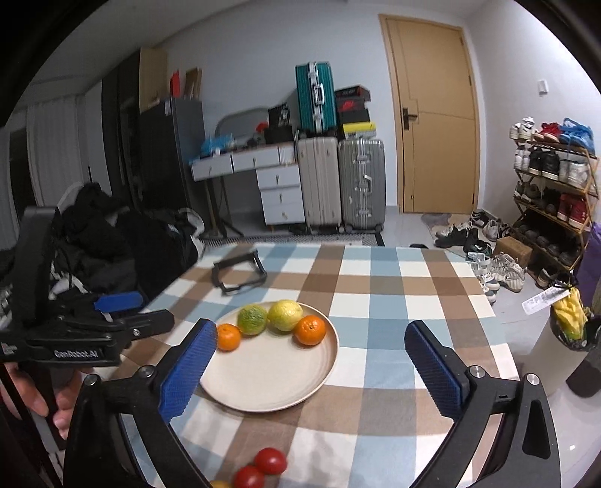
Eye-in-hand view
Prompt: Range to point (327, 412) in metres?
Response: 0.23 meters

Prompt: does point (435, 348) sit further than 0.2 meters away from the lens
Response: No

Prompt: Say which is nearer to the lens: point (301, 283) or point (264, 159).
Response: Point (301, 283)

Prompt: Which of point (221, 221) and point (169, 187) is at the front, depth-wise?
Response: Point (169, 187)

